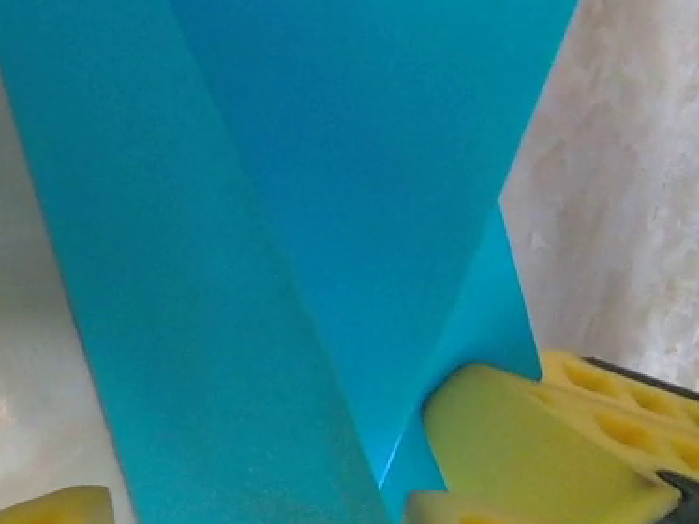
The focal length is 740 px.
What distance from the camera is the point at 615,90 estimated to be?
0.253m

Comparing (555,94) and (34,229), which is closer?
(34,229)

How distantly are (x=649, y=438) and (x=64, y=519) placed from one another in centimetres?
9.8

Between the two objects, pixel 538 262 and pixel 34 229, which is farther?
pixel 538 262

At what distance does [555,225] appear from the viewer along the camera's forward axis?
0.791ft

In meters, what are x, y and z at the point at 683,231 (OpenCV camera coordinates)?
(0.154, -0.015, 0.365)

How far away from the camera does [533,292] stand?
241mm

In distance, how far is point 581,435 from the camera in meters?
0.122

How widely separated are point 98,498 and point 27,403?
0.026m

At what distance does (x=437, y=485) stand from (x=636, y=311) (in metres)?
0.224

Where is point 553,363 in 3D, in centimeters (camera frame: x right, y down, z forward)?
(3.9, 2.0, 15.0)

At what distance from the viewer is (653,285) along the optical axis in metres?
0.347

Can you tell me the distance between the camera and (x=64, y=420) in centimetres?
10.9

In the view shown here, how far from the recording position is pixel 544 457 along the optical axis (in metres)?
0.125

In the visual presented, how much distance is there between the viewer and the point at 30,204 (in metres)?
0.095

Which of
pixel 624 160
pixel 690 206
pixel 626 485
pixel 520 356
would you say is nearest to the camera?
pixel 626 485

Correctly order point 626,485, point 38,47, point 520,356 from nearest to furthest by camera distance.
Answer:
point 38,47 < point 626,485 < point 520,356

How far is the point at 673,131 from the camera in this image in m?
0.314

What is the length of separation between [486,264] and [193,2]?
6.6cm

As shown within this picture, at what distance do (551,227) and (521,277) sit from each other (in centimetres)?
2.1

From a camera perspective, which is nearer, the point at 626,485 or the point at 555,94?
the point at 626,485

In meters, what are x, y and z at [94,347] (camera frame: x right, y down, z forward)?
(-0.037, 0.012, 0.104)

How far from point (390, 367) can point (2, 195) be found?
0.062m
